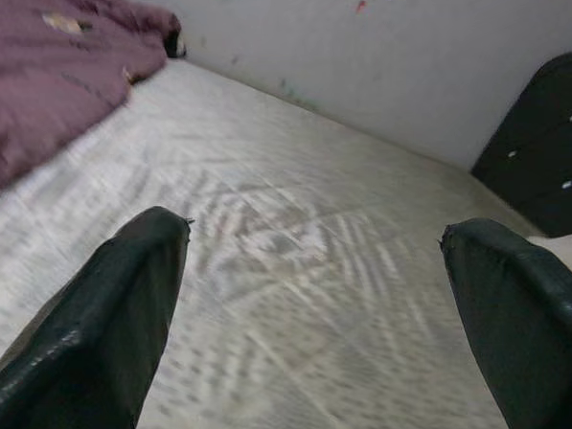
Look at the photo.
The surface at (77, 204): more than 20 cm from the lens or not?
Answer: yes
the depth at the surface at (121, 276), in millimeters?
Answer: around 64 mm
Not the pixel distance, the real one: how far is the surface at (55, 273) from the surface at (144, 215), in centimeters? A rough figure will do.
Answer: around 31 cm
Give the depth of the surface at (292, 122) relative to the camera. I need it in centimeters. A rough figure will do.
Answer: around 115 cm
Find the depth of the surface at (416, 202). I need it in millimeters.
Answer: around 948 mm
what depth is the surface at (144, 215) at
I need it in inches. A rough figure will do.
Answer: around 3 in
